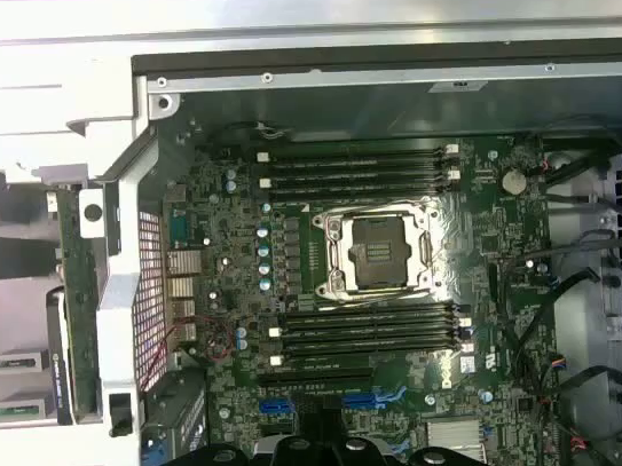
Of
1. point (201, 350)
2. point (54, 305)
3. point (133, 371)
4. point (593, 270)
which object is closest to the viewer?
point (133, 371)

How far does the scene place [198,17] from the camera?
38.5 centimetres

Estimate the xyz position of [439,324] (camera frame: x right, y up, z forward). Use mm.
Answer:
(102, -73, 362)

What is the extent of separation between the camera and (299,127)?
31.7 centimetres

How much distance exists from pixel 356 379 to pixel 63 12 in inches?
15.51

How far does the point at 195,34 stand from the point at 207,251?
7.37 inches

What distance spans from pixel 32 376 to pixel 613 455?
1.562ft

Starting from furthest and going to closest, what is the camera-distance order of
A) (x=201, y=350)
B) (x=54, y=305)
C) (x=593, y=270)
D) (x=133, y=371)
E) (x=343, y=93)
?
(x=593, y=270), (x=201, y=350), (x=54, y=305), (x=343, y=93), (x=133, y=371)

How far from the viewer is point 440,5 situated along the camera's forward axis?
0.40m

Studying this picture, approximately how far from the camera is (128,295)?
0.21m

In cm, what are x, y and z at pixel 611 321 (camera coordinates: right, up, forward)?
(25.0, -7.4, 37.9)

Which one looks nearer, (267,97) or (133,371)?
(133,371)

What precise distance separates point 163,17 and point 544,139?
1.103 feet

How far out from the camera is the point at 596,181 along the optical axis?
39.3 cm

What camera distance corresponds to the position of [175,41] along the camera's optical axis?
383mm

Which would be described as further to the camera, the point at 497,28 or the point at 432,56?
the point at 497,28

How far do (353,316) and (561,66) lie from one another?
21.8 cm

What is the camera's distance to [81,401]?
0.30 meters

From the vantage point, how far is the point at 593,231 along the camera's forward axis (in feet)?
1.15

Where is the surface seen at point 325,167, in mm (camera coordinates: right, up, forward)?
(12, 52, 363)

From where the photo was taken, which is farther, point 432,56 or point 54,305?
point 54,305

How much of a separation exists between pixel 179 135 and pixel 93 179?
0.07 m

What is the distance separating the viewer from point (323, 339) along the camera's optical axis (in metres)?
0.36
